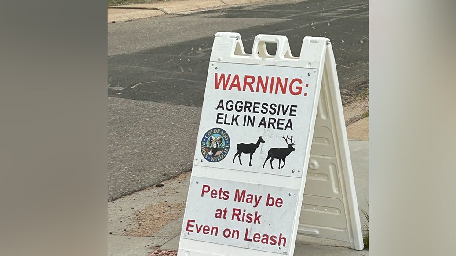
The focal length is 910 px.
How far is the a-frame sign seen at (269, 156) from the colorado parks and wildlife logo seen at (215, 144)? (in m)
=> about 0.294 m
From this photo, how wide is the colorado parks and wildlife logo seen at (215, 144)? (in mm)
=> about 171 mm
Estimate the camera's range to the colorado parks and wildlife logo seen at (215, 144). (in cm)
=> about 440.8 cm
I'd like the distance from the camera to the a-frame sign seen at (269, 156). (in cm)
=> about 428.4 cm
